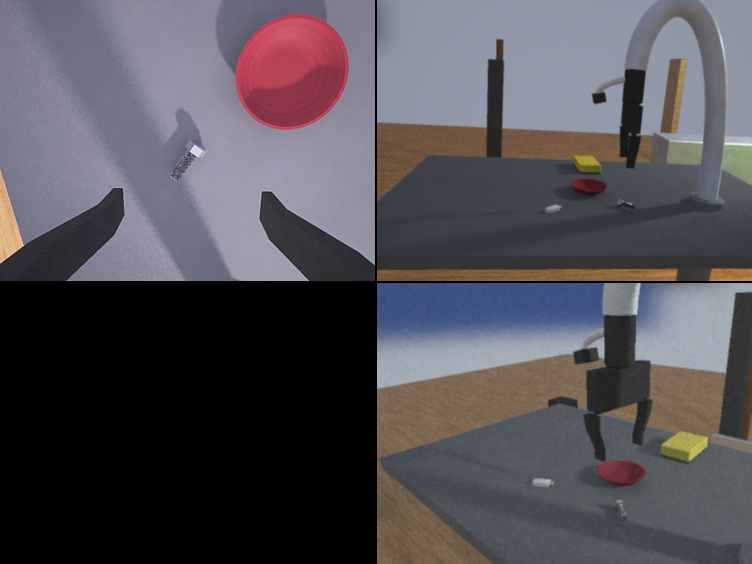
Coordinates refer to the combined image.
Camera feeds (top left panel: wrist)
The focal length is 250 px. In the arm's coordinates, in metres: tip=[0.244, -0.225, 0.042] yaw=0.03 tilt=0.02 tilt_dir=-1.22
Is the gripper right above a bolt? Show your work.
Bolt: at (188, 158)
Going straight down, the gripper lands at: (192, 152)
Offset right in the picture ≈ -0.003 m
Offset up in the picture ≈ -0.007 m
Picture right, in the arm's axes = (cos(yaw), sin(yaw)) = (cos(0.03), sin(0.03)) = (1.000, 0.030)
Picture up, in the arm's axes = (-sin(yaw), cos(yaw)) = (-0.030, 1.000)
Move = offset right × picture right + offset up × picture up = -0.003 × (1.000, 0.030) + (-0.007) × (-0.030, 1.000) = (-0.003, -0.007) m
Target = tip + move = (0.244, -0.225) + (-0.003, -0.007) = (0.241, -0.232) m
Length of the move = √((-0.003)² + (-0.007)²) = 0.008 m
Lined up (within 0.02 m)? 0.008 < 0.02, so yes
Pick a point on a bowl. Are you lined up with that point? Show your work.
Bowl: at (291, 72)
Going straight down, the gripper lands at: (192, 152)
Offset right in the picture ≈ 0.098 m
Offset up in the picture ≈ 0.082 m
Picture right, in the arm's axes = (cos(yaw), sin(yaw)) = (cos(0.03), sin(0.03)) = (1.000, 0.030)
Picture up, in the arm's axes = (-sin(yaw), cos(yaw)) = (-0.030, 1.000)
Move = offset right × picture right + offset up × picture up = 0.098 × (1.000, 0.030) + 0.082 × (-0.030, 1.000) = (0.096, 0.085) m
Target = tip + move = (0.244, -0.225) + (0.096, 0.085) = (0.340, -0.140) m
Length of the move = √(0.096² + 0.085²) = 0.128 m
Lined up (within 0.02 m)? 0.128 ≥ 0.02, so no
